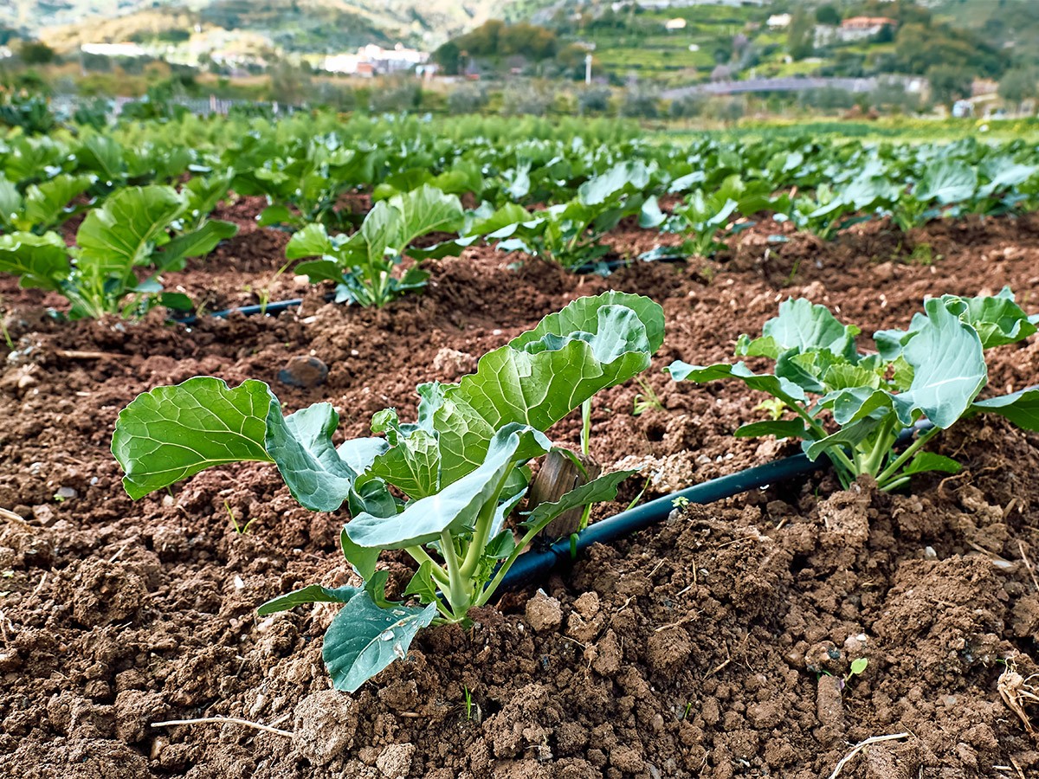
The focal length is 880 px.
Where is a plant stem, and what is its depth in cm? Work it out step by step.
Position in the image: (454, 576)
Edge pixels: (445, 530), (461, 617)
Apparent size = sqrt((461 - 445)^2 + (617 - 530)^2) = 88 px
Actual size ≈ 5.5 cm
Distance = focal length * actual size / apparent size = 880 * 5.5 / 88 = 55.0 cm
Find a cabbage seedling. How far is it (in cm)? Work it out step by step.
Position in the image: (411, 462)
Edge pixels: (133, 495), (661, 342)
Apparent size = sqrt((661 - 133)^2 + (495 - 342)^2) = 550 px
Actual size ≈ 31.8 cm
Distance = focal length * actual size / apparent size = 880 * 31.8 / 550 = 50.9 cm
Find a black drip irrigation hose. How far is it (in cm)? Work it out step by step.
Position in the image: (659, 513)
Edge pixels: (493, 597), (924, 420)
Apparent size = sqrt((924 - 493)^2 + (597 - 420)^2) = 466 px
Actual size ≈ 35.7 cm
Distance = focal length * actual size / apparent size = 880 * 35.7 / 466 = 67.4 cm
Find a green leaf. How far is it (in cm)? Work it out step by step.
Position in the image: (229, 438)
Edge pixels: (116, 426), (353, 472)
Apparent size = sqrt((353 - 116)^2 + (472 - 426)^2) = 241 px
Actual size ≈ 13.9 cm
Distance = focal length * actual size / apparent size = 880 * 13.9 / 241 = 50.8 cm
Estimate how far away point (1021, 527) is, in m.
0.707
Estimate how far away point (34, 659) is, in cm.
55.0
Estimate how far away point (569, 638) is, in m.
0.565
